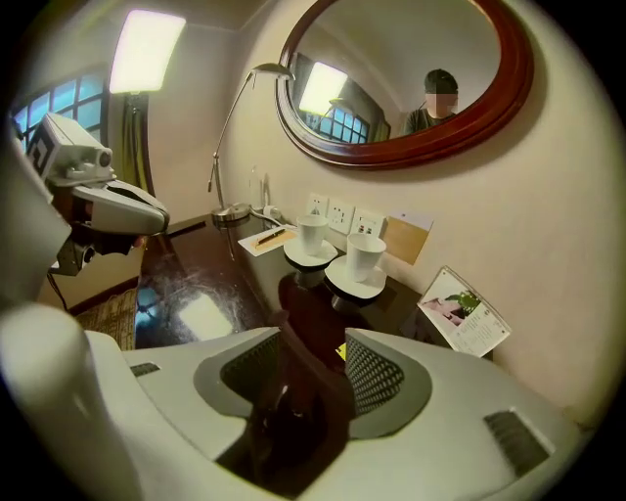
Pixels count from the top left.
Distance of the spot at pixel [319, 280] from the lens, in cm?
33.6 cm

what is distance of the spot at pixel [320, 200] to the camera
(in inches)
18.5 in

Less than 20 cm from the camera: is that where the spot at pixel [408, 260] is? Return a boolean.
False

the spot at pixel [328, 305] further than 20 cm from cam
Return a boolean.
True

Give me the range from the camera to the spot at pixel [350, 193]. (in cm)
39.2 cm

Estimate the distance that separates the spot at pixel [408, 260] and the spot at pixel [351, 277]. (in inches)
6.1 in

